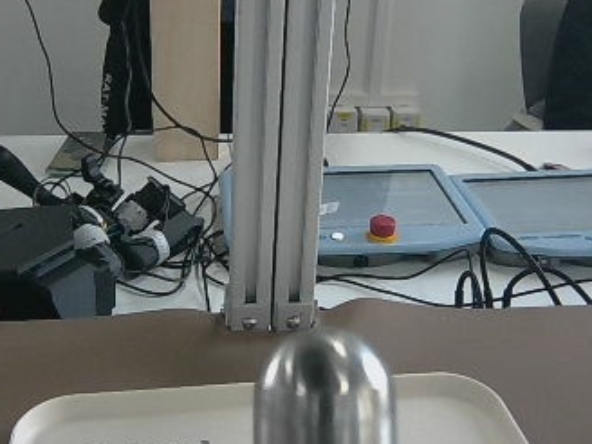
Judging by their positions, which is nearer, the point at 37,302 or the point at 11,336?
the point at 11,336

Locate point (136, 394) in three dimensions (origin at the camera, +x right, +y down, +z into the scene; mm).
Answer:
(-102, 110, 536)

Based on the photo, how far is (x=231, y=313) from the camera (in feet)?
2.02

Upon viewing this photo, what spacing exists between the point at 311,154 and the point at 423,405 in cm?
18.2

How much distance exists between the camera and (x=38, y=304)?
26.23 inches

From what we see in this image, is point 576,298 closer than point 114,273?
No

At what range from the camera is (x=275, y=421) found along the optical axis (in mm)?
121

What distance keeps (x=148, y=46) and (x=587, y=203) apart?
2.210 ft

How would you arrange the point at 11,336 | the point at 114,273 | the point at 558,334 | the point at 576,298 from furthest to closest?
the point at 576,298, the point at 114,273, the point at 558,334, the point at 11,336

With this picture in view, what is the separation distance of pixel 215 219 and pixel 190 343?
43.3cm

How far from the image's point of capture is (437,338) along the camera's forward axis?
0.63 metres

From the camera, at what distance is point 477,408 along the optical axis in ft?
1.82

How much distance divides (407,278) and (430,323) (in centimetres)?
25.2

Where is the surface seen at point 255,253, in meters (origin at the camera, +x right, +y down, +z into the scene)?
(-0.029, 0.023, 0.601)

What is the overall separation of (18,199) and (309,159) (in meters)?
0.61

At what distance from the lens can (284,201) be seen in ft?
1.91

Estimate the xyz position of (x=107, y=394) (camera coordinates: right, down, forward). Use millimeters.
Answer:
(-120, 109, 533)

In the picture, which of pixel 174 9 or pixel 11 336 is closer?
pixel 11 336

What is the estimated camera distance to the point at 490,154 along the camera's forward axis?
50.12 inches

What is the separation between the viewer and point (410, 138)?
132.6 cm

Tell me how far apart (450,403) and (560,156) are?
32.05 inches

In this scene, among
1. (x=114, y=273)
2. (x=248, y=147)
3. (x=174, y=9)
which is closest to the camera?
(x=248, y=147)

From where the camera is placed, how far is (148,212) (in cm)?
94.8
